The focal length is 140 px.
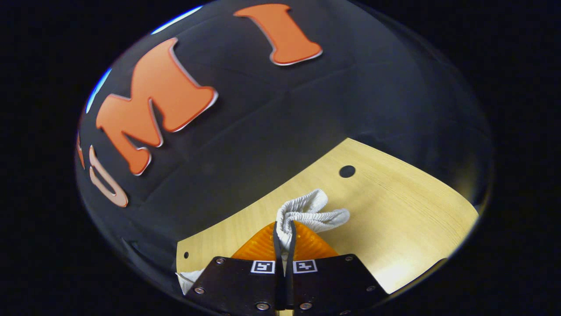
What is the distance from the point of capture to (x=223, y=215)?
389 millimetres

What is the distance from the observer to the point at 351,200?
254 mm

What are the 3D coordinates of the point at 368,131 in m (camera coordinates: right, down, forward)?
(0.347, -0.137, 0.468)

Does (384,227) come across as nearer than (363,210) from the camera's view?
Yes

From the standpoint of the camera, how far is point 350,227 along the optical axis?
20.8 cm

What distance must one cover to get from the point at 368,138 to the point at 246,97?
1.557 feet

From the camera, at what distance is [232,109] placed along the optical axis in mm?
282

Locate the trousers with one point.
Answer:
(307, 210)

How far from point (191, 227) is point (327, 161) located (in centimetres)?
51.8

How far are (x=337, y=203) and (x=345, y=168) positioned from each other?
0.388ft

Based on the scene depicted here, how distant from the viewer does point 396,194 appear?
20.1cm

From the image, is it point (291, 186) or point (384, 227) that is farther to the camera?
point (291, 186)

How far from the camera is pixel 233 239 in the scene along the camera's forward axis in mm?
304

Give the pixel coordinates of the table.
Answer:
(416, 210)

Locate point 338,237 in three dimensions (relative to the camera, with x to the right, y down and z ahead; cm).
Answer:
(10.3, 15.5, 20.4)

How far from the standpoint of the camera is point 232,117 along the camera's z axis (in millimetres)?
291

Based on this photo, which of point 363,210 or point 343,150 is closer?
point 363,210

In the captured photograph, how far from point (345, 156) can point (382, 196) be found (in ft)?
0.615

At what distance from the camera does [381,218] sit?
0.610 feet
